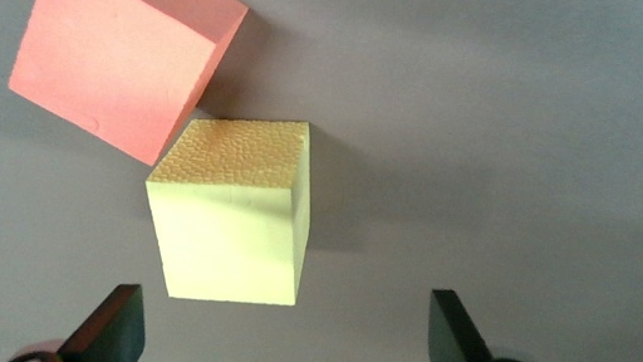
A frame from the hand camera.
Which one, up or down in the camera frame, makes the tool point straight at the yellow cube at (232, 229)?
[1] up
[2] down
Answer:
[1]
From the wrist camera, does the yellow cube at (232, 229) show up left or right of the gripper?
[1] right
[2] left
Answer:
[2]
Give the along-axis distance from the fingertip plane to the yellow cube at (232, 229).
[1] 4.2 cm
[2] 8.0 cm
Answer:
[1]
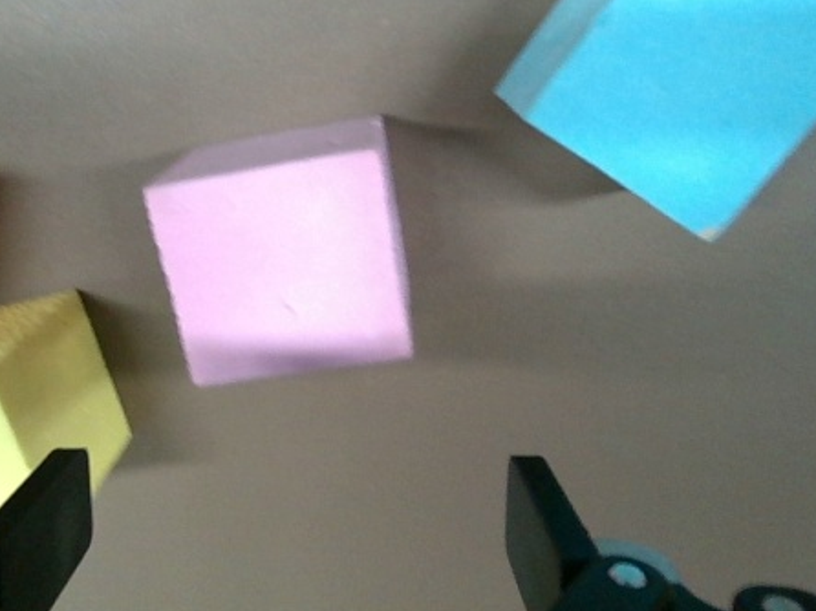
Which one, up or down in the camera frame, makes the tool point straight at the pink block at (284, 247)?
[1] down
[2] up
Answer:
[2]
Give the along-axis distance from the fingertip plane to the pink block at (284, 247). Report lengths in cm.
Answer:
2.9 cm
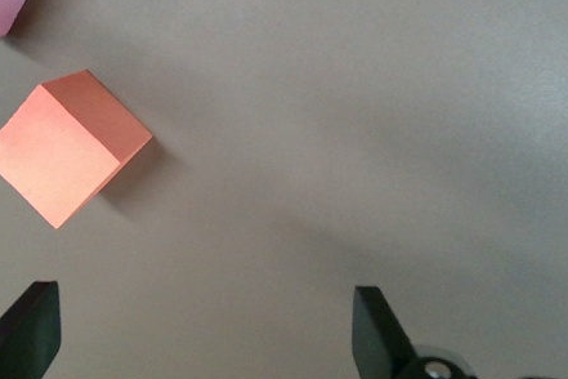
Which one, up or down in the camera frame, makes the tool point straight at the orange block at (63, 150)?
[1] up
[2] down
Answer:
[1]
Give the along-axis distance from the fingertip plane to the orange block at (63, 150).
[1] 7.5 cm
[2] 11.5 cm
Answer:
[2]
